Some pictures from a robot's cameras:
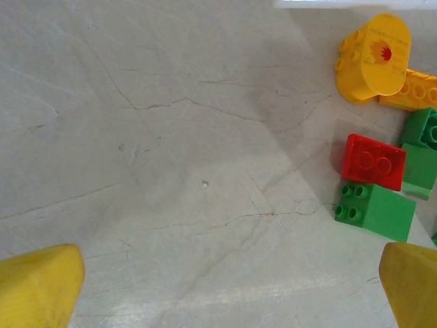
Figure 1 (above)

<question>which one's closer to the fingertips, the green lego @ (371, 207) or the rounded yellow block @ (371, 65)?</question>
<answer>The green lego.</answer>
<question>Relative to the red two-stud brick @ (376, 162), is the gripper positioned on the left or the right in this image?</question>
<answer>Left.</answer>
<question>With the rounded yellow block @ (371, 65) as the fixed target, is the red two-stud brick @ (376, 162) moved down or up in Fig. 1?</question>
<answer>Up.</answer>
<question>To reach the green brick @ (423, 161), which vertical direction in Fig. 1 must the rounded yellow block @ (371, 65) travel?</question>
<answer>Down.</answer>
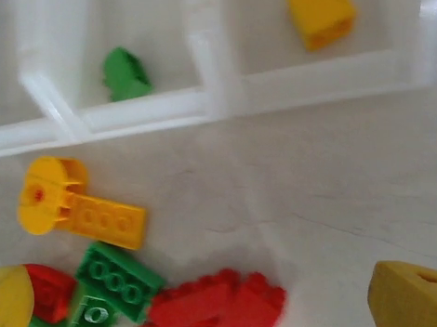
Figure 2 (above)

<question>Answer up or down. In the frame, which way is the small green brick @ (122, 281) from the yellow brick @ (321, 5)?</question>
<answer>Down.</answer>
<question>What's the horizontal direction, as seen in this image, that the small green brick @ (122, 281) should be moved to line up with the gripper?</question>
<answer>Right.</answer>
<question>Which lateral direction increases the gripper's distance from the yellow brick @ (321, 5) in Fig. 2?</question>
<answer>Left.</answer>
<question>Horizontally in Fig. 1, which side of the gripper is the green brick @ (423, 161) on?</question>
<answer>Right.</answer>
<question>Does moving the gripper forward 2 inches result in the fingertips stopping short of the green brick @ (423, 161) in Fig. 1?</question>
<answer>Yes.</answer>
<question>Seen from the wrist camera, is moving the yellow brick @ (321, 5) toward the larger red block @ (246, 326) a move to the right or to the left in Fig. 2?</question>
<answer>Left.</answer>
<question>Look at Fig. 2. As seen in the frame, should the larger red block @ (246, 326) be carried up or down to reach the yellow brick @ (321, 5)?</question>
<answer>Up.</answer>
